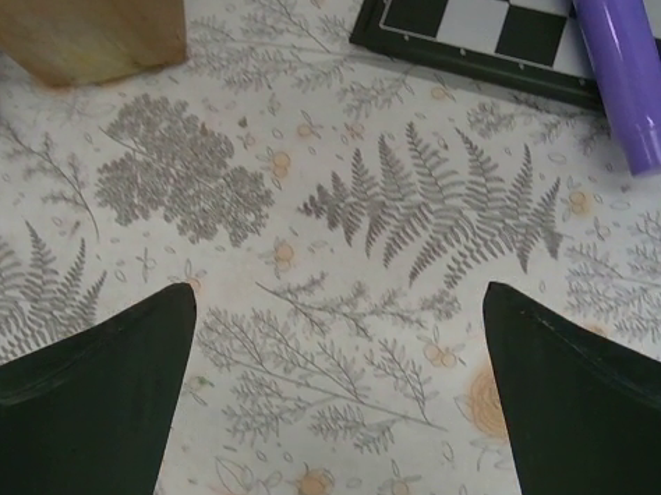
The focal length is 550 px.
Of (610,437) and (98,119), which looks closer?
(610,437)

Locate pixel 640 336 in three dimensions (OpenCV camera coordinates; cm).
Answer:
(17.3, 5.0, 30.2)

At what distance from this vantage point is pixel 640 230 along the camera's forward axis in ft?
1.021

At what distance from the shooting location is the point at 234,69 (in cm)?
36.4

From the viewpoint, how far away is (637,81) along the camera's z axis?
27.5cm

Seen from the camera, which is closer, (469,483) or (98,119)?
(469,483)

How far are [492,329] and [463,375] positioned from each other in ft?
0.573

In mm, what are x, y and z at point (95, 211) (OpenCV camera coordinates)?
(-153, -24, 359)

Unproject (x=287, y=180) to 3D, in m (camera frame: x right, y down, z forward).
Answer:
(-0.027, -0.042, 0.345)

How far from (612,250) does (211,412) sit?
0.252m

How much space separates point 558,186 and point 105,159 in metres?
0.290

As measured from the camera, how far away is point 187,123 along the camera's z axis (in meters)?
0.362

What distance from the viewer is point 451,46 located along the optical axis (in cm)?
32.5

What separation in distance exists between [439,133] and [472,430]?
0.176 metres

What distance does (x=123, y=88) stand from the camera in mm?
373

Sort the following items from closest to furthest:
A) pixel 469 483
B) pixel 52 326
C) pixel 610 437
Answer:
pixel 610 437 → pixel 469 483 → pixel 52 326

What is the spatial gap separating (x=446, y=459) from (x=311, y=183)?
0.587 ft

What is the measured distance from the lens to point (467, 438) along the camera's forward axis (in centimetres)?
30.5

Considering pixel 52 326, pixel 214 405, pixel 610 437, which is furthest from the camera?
pixel 52 326

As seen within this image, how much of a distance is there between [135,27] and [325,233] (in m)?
0.167

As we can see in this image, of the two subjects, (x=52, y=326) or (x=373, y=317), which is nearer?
(x=373, y=317)

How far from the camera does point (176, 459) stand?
32.4 centimetres

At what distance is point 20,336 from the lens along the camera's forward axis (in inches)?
13.81
